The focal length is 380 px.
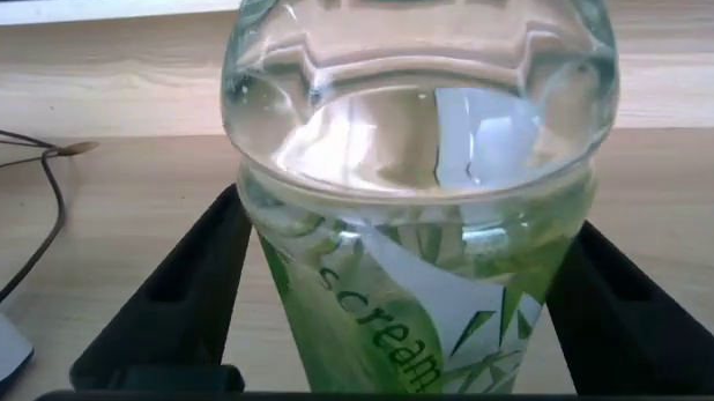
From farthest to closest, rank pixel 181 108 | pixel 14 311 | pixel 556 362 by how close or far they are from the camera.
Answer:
pixel 181 108, pixel 14 311, pixel 556 362

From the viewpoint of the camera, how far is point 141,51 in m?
0.46

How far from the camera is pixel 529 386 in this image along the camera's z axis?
0.19m

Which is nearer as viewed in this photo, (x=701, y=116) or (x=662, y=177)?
(x=662, y=177)

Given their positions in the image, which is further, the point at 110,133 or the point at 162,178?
the point at 110,133

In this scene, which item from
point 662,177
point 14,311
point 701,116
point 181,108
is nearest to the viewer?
point 14,311

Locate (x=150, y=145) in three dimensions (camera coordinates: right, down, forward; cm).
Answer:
(-27.0, -7.3, 49.8)

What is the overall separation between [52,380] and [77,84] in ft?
1.43

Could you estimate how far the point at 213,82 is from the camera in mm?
469

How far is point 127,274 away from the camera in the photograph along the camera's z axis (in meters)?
0.29

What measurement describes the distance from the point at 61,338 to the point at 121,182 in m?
0.22

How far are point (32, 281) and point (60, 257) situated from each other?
0.090ft

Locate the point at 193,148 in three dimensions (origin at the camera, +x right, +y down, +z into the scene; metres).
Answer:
(-0.204, -0.065, 0.475)

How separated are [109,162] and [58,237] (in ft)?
0.50

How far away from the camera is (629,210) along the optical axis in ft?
1.00

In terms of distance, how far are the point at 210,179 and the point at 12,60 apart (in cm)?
35.4

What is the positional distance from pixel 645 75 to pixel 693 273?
24.1cm

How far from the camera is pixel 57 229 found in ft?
1.13

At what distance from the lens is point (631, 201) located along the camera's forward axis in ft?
1.03

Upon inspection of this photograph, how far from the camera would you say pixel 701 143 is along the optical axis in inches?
15.06

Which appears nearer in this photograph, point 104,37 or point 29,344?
point 29,344

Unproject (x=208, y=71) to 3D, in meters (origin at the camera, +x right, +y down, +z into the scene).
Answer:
(-0.180, -0.158, 0.462)

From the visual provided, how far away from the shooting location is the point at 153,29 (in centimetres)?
44.6
